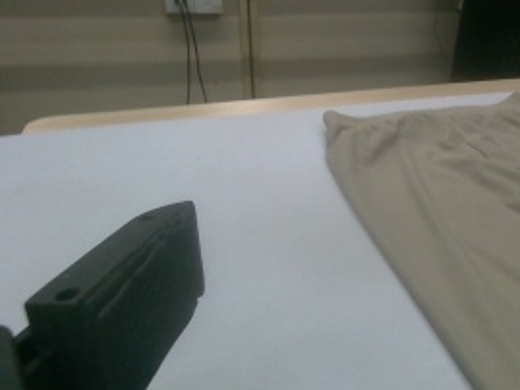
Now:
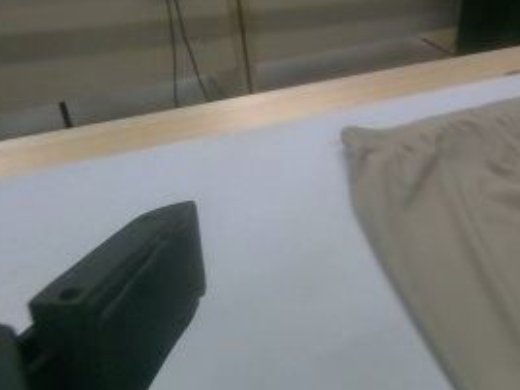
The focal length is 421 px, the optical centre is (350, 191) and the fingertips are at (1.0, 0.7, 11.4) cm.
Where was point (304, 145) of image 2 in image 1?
[293, 125]
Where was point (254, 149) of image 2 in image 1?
[251, 125]
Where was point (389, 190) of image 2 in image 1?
[356, 151]
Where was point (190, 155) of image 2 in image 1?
[199, 125]
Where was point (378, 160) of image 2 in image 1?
[349, 133]
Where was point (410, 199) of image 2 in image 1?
[373, 159]
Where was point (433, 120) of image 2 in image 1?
[398, 113]
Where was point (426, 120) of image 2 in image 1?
[392, 113]
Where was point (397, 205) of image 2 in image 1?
[361, 161]
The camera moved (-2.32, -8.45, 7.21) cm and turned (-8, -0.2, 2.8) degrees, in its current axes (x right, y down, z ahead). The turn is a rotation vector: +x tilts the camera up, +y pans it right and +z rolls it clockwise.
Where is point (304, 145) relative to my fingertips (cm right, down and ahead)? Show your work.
In image 1: (293, 125)
Lens distortion: small
Without the rotation = (293, 125) rotated by (8, 0.2, -2.8) degrees = (288, 66)
Shift in y = 66 − 145 = -79 px
Pixels from centre = 66 − 191 = -125 px
Depth = (focal length × move down − pixels from centre × move ahead) ÷ shift = (421 × (-8.45) − (-125) × 7.21) ÷ (-79) = (-3557.45 − (-901.25)) ÷ (-79) = -2656.2 ÷ (-79) = 33.6 cm
Right of the camera = (x − centre x) × depth ÷ focal length = (304 − 350) × 33.6 ÷ 421 = -3.7 cm
Down from the camera = (y − centre y) × depth ÷ focal length = (145 − 191) × 33.6 ÷ 421 = -3.7 cm
Offset = (right, down, depth) − fingertips = (-3.7, -3.7, 33.6) − (1.0, 0.7, 11.4) = (-4.7, -4.4, 22.2) cm
Would closing now pinch that exact spot? no
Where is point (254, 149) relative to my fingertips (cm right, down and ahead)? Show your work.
In image 1: (251, 125)
Lens distortion: small
Without the rotation = (251, 125) rotated by (8, 0.2, -2.8) degrees = (245, 68)
Shift in y = 68 − 149 = -81 px
Pixels from centre = 68 − 191 = -123 px
Depth = (focal length × move down − pixels from centre × move ahead) ÷ shift = (421 × (-8.45) − (-123) × 7.21) ÷ (-81) = (-3557.45 − (-886.83)) ÷ (-81) = -2670.62 ÷ (-81) = 33.0 cm
Right of the camera = (x − centre x) × depth ÷ focal length = (254 − 350) × 33.0 ÷ 421 = -7.5 cm
Down from the camera = (y − centre y) × depth ÷ focal length = (149 − 191) × 33.0 ÷ 421 = -3.3 cm
Offset = (right, down, depth) − fingertips = (-7.5, -3.3, 33.0) − (1.0, 0.7, 11.4) = (-8.5, -4.0, 21.6) cm
Would closing now pinch that exact spot? no
